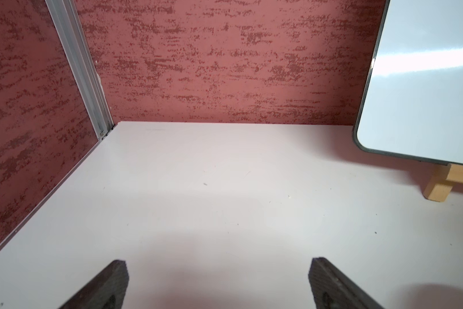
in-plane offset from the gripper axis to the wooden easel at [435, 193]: 304 millimeters right, 76 millimeters down.
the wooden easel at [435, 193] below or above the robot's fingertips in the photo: Above.
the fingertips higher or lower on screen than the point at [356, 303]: Higher.
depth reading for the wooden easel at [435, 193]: 270 millimeters.
